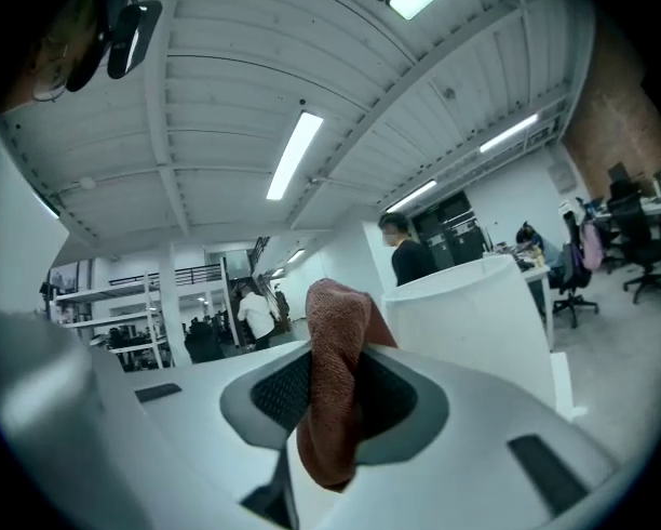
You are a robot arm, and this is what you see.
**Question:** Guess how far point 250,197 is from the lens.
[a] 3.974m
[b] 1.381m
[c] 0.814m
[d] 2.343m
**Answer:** [d]

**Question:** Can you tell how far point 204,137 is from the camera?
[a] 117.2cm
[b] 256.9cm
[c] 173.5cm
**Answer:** [a]

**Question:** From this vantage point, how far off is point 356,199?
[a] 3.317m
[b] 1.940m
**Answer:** [a]

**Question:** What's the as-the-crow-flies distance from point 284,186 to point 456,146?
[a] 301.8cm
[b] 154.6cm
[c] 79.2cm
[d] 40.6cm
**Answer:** [a]

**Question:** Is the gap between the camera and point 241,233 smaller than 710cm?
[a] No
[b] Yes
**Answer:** [b]

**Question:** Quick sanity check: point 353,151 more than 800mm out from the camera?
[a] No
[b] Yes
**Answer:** [b]

